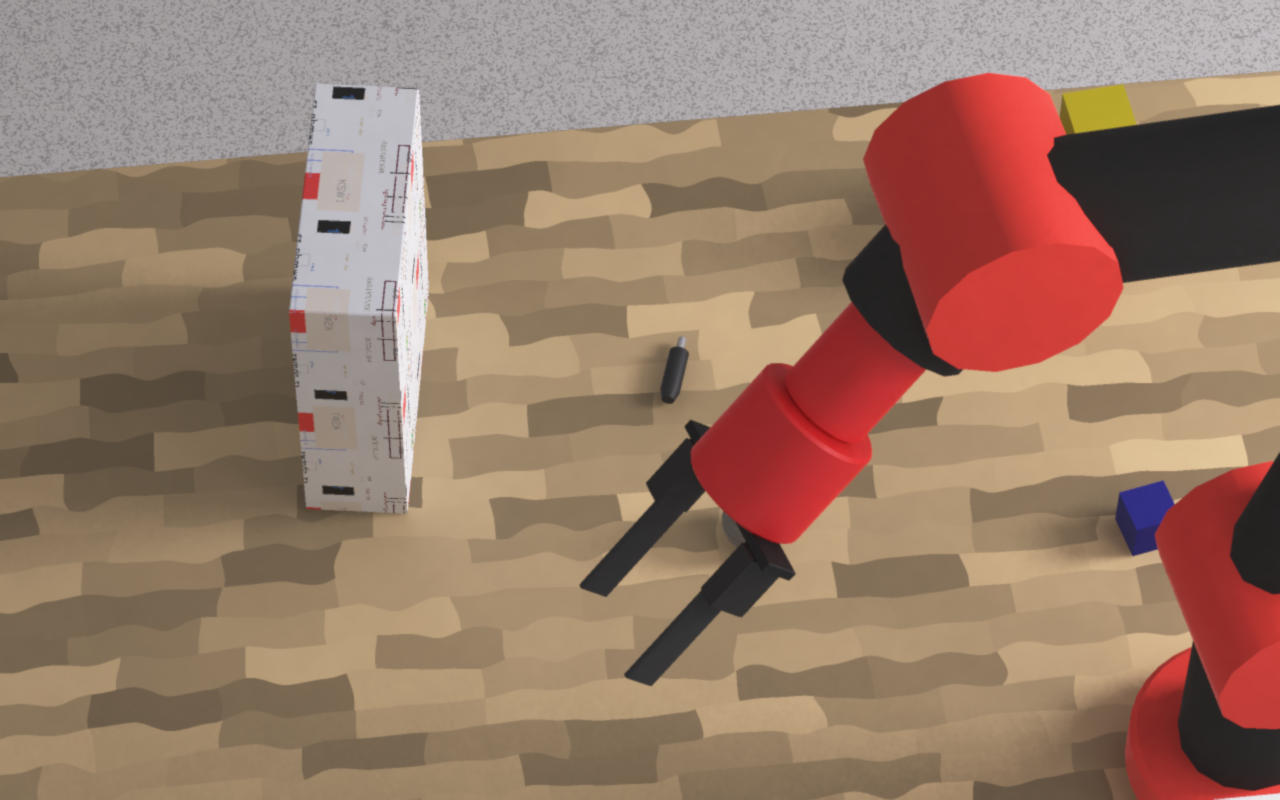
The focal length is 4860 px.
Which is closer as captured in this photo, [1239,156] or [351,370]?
[1239,156]

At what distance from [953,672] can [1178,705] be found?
0.138 m

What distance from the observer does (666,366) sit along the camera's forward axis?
296.7 cm

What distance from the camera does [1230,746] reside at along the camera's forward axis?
2.733 m

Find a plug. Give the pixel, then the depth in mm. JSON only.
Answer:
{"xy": [674, 372], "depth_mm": 2961}

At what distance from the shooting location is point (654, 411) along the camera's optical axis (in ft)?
9.709

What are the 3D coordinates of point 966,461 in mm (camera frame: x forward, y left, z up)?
(2940, -198, -37)

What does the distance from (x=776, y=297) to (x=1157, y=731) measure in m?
0.398

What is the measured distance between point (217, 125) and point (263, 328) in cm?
94.0

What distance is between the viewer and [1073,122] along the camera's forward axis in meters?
3.041

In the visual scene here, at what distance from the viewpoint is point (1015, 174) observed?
7.760 feet

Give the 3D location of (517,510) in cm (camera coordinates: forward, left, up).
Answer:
(291.7, 7.4, -6.6)

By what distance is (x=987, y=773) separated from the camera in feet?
9.228

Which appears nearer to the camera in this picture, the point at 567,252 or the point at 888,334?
the point at 888,334

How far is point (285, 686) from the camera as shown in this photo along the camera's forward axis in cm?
284.4

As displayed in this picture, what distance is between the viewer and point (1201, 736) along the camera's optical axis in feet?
9.011

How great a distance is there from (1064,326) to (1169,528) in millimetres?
305

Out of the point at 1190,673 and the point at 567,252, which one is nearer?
the point at 1190,673
